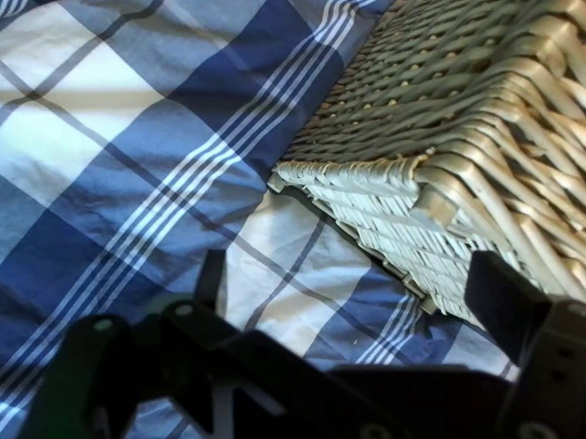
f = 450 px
### Depth check: is the spot at <290, 90> in front of the spot at <100, 182> from the camera's point of view? Yes or no?
No.

### Depth check: is the spot at <561, 42> in front of the spot at <297, 156> from the camera's point of view? Yes or no?
Yes.

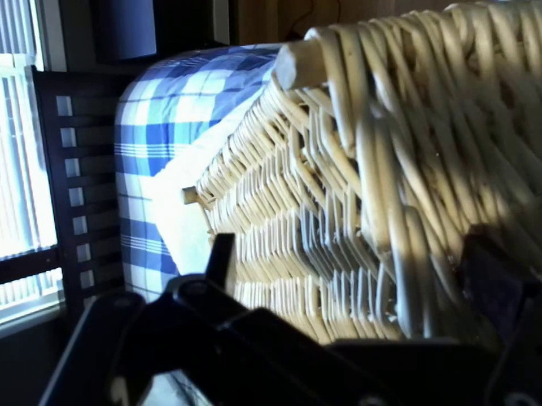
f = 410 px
### Depth check: is the spot at <94, 34> in front of the spot at <531, 338> from the camera's point of view? Yes or no?
No.

### Depth check: is the spot at <36, 62> in front of the spot at <118, 261> from the camera's point of view? Yes or no?
Yes.

